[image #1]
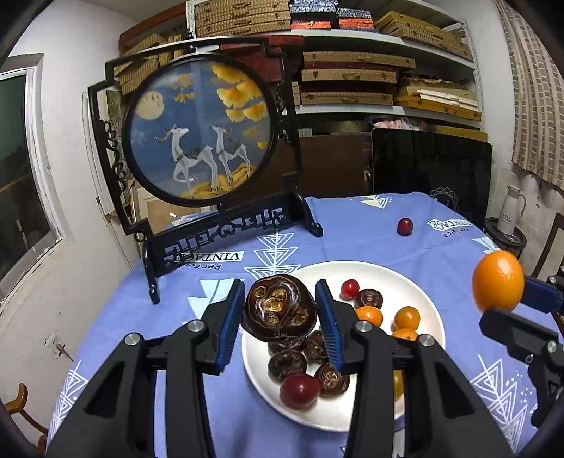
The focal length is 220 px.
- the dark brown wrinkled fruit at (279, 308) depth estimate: 104 mm
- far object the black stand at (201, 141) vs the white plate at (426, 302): the black stand
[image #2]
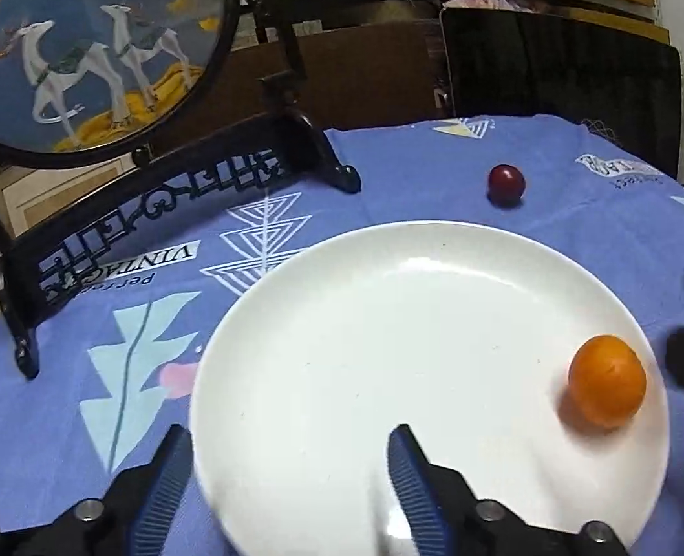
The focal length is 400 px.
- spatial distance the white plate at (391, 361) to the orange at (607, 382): 123 mm
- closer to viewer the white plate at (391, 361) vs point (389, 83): the white plate at (391, 361)
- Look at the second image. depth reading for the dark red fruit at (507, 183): 348 mm
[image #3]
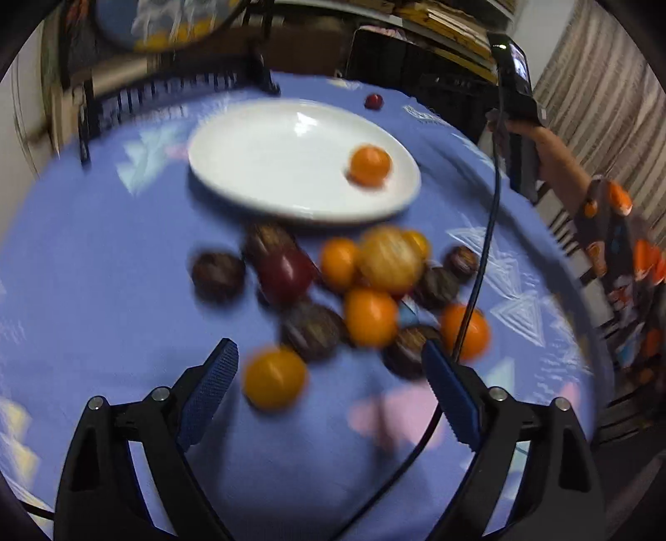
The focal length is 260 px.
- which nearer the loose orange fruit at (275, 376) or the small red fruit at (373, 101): the loose orange fruit
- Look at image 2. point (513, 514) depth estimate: 70 mm
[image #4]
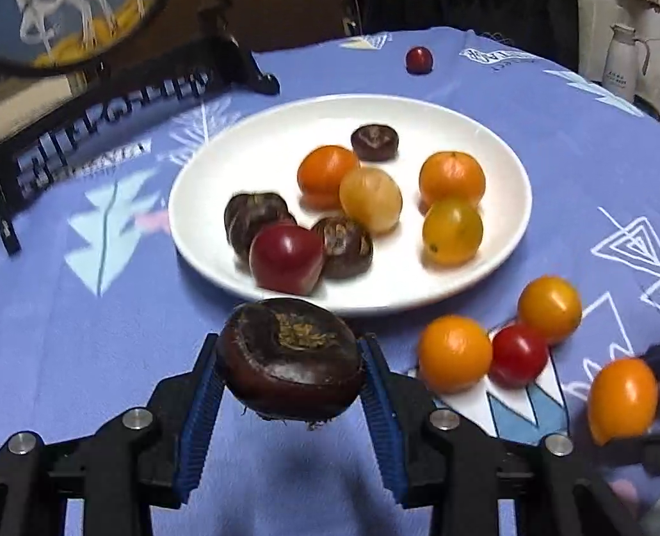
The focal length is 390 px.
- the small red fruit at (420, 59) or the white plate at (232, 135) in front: the white plate
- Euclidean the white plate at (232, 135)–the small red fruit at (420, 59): 303 mm
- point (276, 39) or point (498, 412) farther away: point (276, 39)
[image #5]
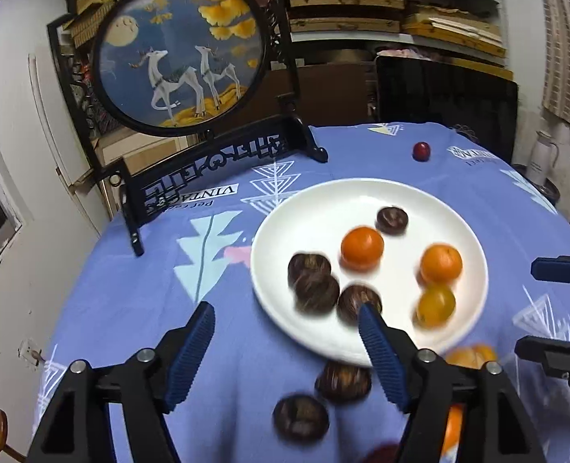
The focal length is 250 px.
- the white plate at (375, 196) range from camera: 330 mm
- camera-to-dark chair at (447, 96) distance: 916 mm
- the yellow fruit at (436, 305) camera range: 174 mm
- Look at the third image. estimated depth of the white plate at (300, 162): 271 mm
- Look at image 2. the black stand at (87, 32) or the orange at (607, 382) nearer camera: the orange
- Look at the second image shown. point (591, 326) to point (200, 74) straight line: 389 mm
